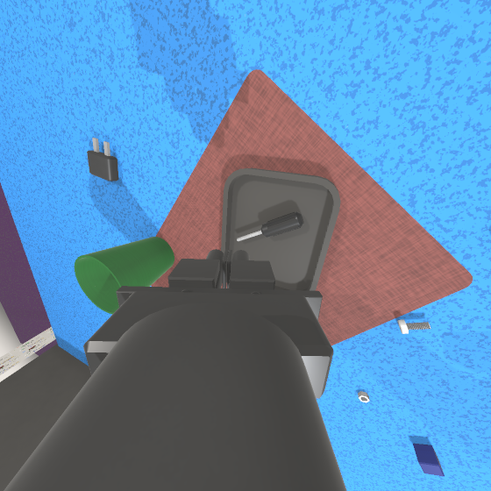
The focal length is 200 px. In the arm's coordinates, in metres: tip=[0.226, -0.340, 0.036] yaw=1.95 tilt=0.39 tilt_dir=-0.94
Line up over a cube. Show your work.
Cube: pixel (428, 459)
Spot straight below the gripper: (262, 228)
Offset right in the image: about 0.265 m
Offset up in the image: about -0.298 m
Image right, in the arm's axes = (cos(yaw), sin(yaw)) = (cos(1.95), sin(1.95)) = (-0.370, 0.929)
Image up, in the arm's axes = (-sin(yaw), cos(yaw)) = (-0.929, -0.370)
Move = offset right * image right + offset up * image up = 0.265 * (-0.370, 0.929) + (-0.298) * (-0.929, -0.370) = (0.179, 0.356) m
New position = tip + move = (0.226, -0.340) + (0.179, 0.356) = (0.405, 0.016) m
Length of the move = sqrt(0.179^2 + 0.356^2) = 0.398 m
Lined up to begin with (within 0.02 m)? 0.398 >= 0.02, so no
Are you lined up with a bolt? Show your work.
Bolt: pixel (412, 326)
Spot straight below the gripper: (262, 228)
Offset right in the image: about 0.182 m
Offset up in the image: about -0.091 m
Image right, in the arm's axes = (cos(yaw), sin(yaw)) = (cos(1.95), sin(1.95)) = (-0.370, 0.929)
Image up, in the arm's axes = (-sin(yaw), cos(yaw)) = (-0.929, -0.370)
Move = offset right * image right + offset up * image up = 0.182 * (-0.370, 0.929) + (-0.091) * (-0.929, -0.370) = (0.017, 0.203) m
New position = tip + move = (0.226, -0.340) + (0.017, 0.203) = (0.243, -0.137) m
Length of the move = sqrt(0.017^2 + 0.203^2) = 0.204 m
Lined up (within 0.02 m)? 0.204 >= 0.02, so no
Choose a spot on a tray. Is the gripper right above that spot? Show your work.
Tray: pixel (274, 202)
Spot straight below the gripper: (262, 228)
Offset right in the image: about 0.008 m
Offset up in the image: about 0.029 m
Image right, in the arm's axes = (cos(yaw), sin(yaw)) = (cos(1.95), sin(1.95)) = (-0.370, 0.929)
Image up, in the arm's axes = (-sin(yaw), cos(yaw)) = (-0.929, -0.370)
Move = offset right * image right + offset up * image up = 0.008 * (-0.370, 0.929) + 0.029 * (-0.929, -0.370) = (-0.030, -0.003) m
New position = tip + move = (0.226, -0.340) + (-0.030, -0.003) = (0.196, -0.343) m
Length of the move = sqrt((-0.030)^2 + (-0.003)^2) = 0.030 m
Lined up (within 0.02 m)? 0.030 >= 0.02, so no
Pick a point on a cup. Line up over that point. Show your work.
Cup: pixel (124, 267)
Spot straight below the gripper: (262, 228)
Offset right in the image: about -0.154 m
Offset up in the image: about -0.056 m
Image right, in the arm's axes = (cos(yaw), sin(yaw)) = (cos(1.95), sin(1.95)) = (-0.370, 0.929)
Image up, in the arm's axes = (-sin(yaw), cos(yaw)) = (-0.929, -0.370)
Move = offset right * image right + offset up * image up = -0.154 * (-0.370, 0.929) + (-0.056) * (-0.929, -0.370) = (0.109, -0.122) m
New position = tip + move = (0.226, -0.340) + (0.109, -0.122) = (0.335, -0.462) m
Length of the move = sqrt(0.109^2 + (-0.122)^2) = 0.164 m
Lined up to begin with (within 0.02 m)? 0.164 >= 0.02, so no
